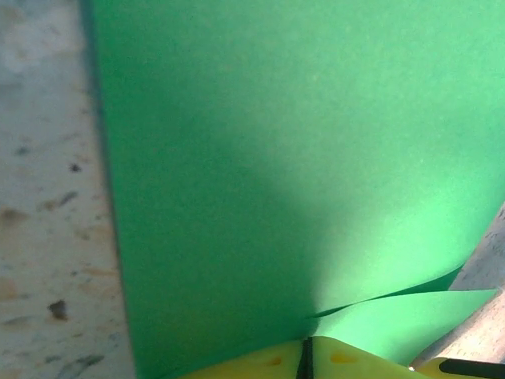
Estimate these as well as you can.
**Question:** What two moves in the plane at right angles to the fingers would put the TCP in line with the paper located at <307, 142>? Reply in plain English.
**Answer:** 0.0 centimetres to the right and 5.6 centimetres up.

**Question:** depth from camera for the paper located at <307, 142>
Reply in plain English.
**Answer:** It's roughly 5.6 centimetres from the lens.

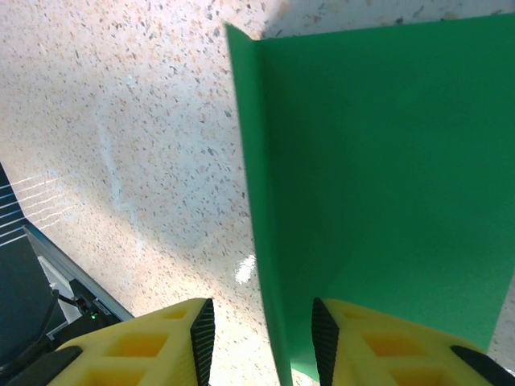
**Question:** What two moves in the plane at right angles to the fingers would put the TCP in line with the sheet located at <378, 161>? Reply in plain English.
**Answer:** 4.1 centimetres to the right and 3.4 centimetres up.

**Question:** depth from camera for the sheet located at <378, 161>
Reply in plain English.
**Answer:** It's roughly 11.2 centimetres from the lens.

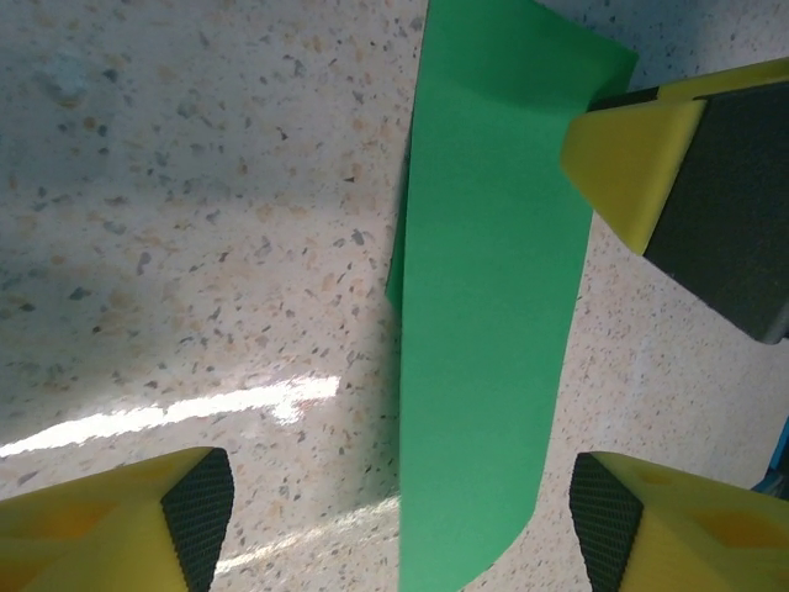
**Question:** depth from camera for the folded green sheet located at <493, 310>
Reply in plain English.
**Answer:** It's roughly 17.4 centimetres from the lens.

